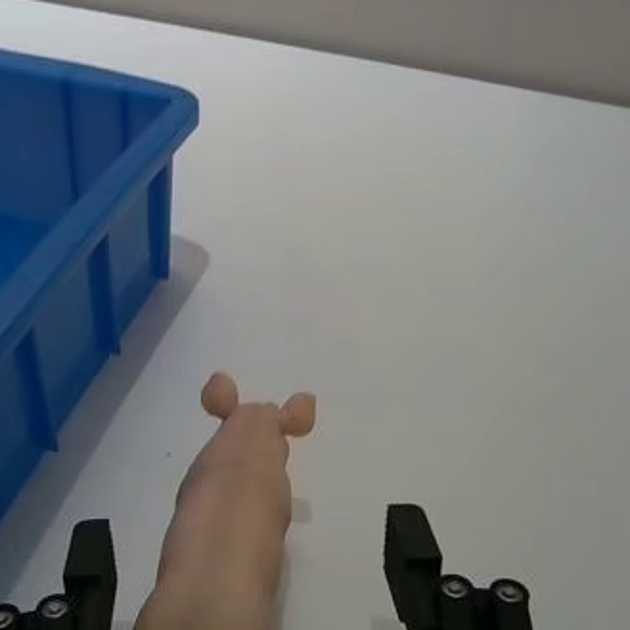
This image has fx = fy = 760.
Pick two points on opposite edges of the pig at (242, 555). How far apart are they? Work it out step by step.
True size ≈ 2.9 cm
Edges: (165, 537), (287, 566)
Apparent size = √((287 − 165)² + (566 − 537)²) = 125 px
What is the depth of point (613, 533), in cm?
23.3
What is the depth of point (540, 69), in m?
0.46
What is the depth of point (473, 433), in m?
0.26
